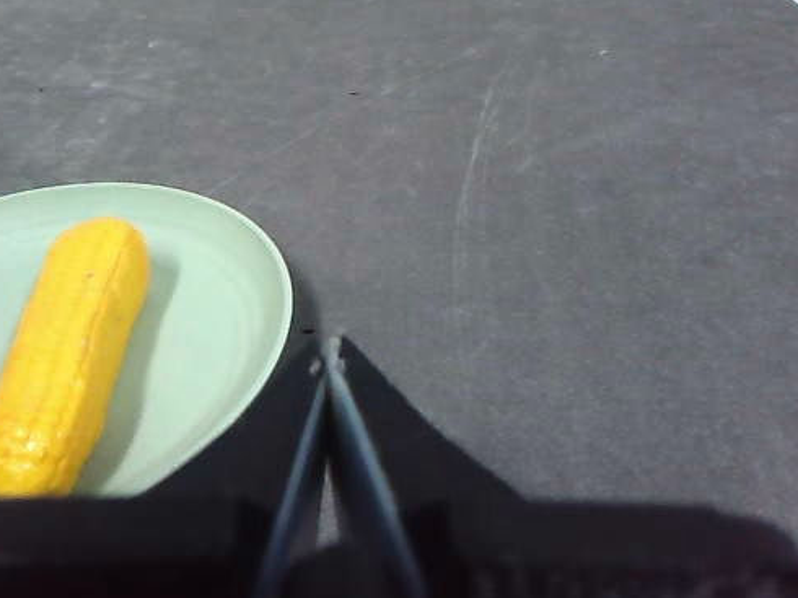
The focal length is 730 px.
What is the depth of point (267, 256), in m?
0.323
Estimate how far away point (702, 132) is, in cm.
45.3
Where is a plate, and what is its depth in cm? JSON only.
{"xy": [220, 299], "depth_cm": 32.4}
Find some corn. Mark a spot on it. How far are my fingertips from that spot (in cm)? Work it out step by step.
Where the fingertips would meet: at (328, 356), depth ≈ 13.4 cm
Corn: at (69, 351), depth ≈ 25.3 cm
Ahead = object depth - fingertip depth = 25.3 - 13.4 = 11.9 cm
Right of the fingertips ≈ -8.9 cm
Down from the fingertips ≈ 2.1 cm
Total distance = √(ahead² + right² + down²) = √(11.9² + (-8.9)² + 2.1²) = 15.0 cm
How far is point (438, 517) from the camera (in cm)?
6.2
